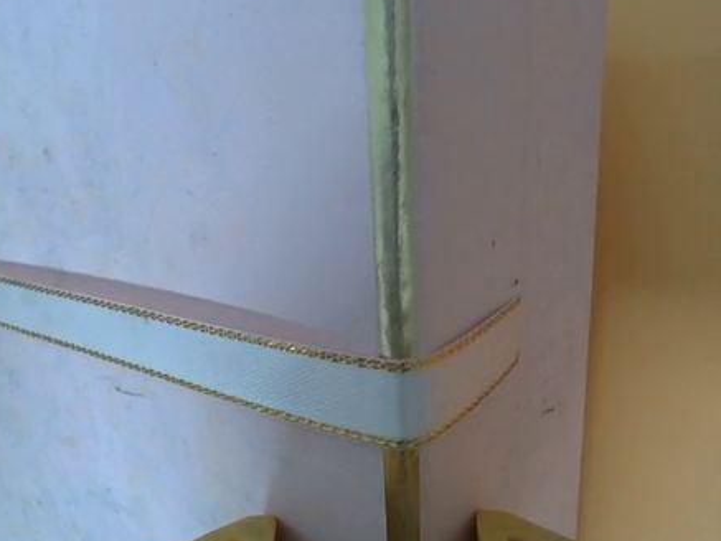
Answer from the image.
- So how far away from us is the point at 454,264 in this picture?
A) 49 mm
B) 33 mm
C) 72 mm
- C
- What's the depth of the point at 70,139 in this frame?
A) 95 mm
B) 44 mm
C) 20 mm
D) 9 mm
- A
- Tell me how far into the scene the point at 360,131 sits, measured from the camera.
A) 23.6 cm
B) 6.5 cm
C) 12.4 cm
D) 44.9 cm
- B
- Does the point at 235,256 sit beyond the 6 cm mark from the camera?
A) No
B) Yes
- B
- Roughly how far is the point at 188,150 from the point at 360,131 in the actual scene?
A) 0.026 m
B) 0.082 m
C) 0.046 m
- A
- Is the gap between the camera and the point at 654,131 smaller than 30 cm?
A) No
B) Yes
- B
